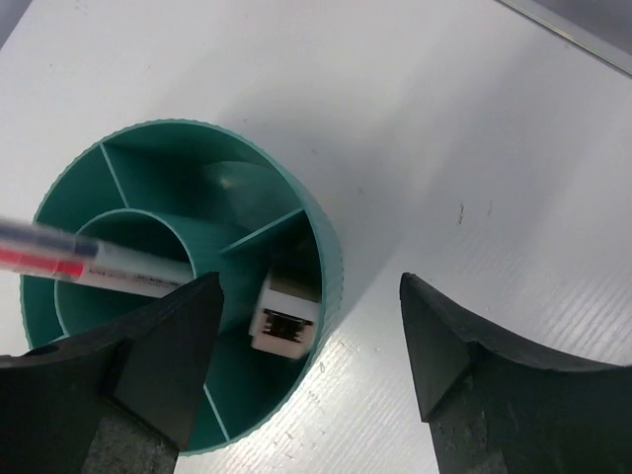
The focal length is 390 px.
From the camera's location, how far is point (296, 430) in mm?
250

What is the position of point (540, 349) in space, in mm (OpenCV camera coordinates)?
(45, 24, 79)

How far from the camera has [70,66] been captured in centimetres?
29.8

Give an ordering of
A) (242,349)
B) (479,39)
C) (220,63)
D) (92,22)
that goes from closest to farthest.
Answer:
(242,349) → (479,39) → (220,63) → (92,22)

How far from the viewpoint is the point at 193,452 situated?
16.1 centimetres

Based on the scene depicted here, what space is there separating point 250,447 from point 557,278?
222mm

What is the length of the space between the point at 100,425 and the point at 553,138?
262 mm

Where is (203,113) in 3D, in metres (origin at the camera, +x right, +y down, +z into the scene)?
(-0.086, -0.086, 0.276)

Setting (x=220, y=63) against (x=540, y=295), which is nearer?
(x=540, y=295)

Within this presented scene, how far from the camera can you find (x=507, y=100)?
0.790 ft

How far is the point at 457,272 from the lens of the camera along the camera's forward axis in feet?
0.785

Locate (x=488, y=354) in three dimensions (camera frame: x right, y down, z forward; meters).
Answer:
(0.032, 0.023, 0.075)

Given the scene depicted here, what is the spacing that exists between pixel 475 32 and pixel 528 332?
191 mm

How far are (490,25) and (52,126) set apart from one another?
0.325 metres

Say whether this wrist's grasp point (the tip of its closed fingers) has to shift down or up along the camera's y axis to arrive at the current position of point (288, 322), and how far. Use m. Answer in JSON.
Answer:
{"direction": "down", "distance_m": 0.020}

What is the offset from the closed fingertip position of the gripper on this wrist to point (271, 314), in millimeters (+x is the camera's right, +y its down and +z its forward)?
(-17, 16, 19)

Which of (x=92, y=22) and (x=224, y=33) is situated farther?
(x=92, y=22)

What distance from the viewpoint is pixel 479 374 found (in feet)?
0.243

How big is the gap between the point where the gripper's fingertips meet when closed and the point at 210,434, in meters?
0.081

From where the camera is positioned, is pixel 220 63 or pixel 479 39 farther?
pixel 220 63

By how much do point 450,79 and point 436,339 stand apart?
20.0 cm

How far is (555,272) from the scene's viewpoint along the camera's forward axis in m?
0.230

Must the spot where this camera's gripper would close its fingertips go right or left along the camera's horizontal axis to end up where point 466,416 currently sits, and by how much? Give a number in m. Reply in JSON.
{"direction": "right", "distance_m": 0.036}

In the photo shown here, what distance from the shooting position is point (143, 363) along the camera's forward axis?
8.7 cm

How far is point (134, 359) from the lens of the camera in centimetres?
8.3

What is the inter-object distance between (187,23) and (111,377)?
284 mm

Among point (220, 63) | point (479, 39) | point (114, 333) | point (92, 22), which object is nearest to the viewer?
point (114, 333)
